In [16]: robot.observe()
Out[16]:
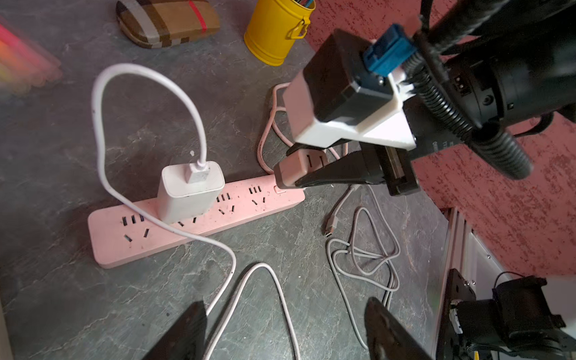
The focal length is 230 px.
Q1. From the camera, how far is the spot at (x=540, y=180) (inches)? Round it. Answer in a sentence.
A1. The spot at (x=540, y=180) sits 20 inches from the camera.

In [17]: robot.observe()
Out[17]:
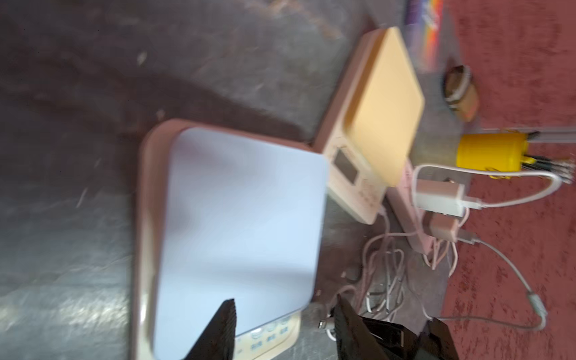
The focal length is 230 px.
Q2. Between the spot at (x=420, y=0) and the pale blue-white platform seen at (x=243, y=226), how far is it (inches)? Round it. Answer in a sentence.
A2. Taking depth into account, the pale blue-white platform seen at (x=243, y=226) and the spot at (x=420, y=0) are 15 inches apart.

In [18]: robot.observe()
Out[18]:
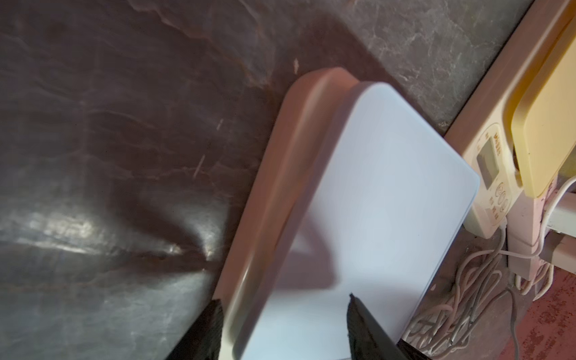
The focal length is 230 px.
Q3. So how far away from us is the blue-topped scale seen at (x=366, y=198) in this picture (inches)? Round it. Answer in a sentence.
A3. The blue-topped scale seen at (x=366, y=198) lies at roughly 4 inches from the camera.

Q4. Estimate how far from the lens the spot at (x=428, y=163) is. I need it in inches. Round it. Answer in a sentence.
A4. From where the picture was taken, the spot at (x=428, y=163) is about 4 inches away.

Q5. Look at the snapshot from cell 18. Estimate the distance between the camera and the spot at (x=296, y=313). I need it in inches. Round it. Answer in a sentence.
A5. Looking through the camera, the spot at (x=296, y=313) is about 4 inches away.

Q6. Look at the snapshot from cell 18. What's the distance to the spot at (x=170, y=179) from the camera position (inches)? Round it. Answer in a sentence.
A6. The spot at (x=170, y=179) has a depth from the camera of 3 inches.

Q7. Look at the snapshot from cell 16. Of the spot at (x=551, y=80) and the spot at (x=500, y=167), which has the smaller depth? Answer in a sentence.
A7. In the comparison between the spot at (x=551, y=80) and the spot at (x=500, y=167), the closer to the camera is the spot at (x=500, y=167).

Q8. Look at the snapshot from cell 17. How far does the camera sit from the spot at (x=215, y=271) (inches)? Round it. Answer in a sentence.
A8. The camera is separated from the spot at (x=215, y=271) by 5 inches.

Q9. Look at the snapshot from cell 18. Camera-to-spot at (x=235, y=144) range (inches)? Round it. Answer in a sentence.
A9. Relative to the camera, the spot at (x=235, y=144) sits at a depth of 4 inches.

